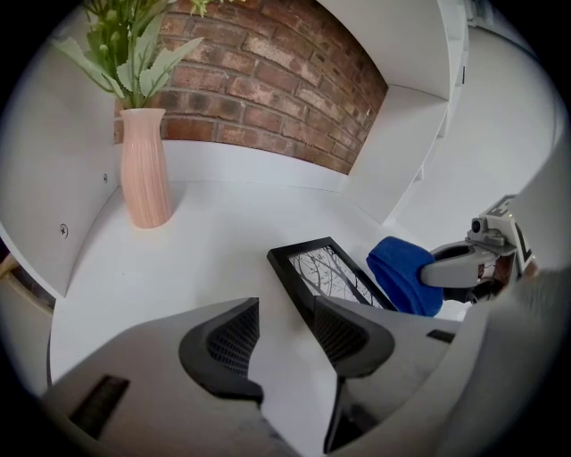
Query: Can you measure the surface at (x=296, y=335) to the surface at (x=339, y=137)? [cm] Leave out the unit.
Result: 61.9
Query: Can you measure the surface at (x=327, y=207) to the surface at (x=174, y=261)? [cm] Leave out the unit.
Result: 34.0
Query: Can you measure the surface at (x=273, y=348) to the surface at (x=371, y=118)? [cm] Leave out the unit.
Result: 82.4
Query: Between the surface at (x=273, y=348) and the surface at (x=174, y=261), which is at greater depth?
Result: surface at (x=174, y=261)
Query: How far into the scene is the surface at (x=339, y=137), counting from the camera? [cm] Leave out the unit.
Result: 45.9
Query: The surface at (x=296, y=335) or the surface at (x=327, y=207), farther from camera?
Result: surface at (x=327, y=207)
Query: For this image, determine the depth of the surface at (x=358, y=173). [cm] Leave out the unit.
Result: 46.7
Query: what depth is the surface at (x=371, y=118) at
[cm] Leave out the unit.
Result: 45.9
